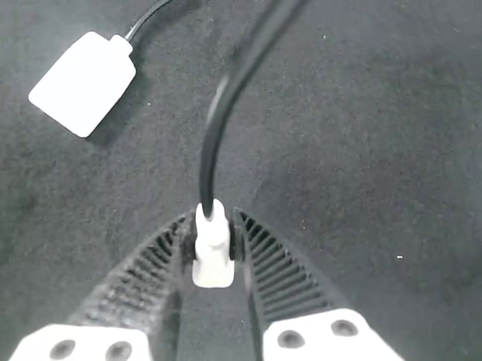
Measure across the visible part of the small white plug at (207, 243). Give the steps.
Real size: about 1.2 cm
Edge pixels: (195, 243), (229, 243)
Size in pixels = 229 - 195 = 34 px
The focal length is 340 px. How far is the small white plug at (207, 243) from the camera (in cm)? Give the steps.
Distance = focal length * real size / size in pixels = 340 * 1.2 / 34 = 12.0 cm
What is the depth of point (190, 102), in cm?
18.9
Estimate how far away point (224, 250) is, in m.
0.12
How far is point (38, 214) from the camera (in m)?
0.18
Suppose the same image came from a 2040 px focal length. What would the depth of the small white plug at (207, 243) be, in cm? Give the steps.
Distance = focal length * real size / size in pixels = 2040 * 1.2 / 34 = 72.0 cm
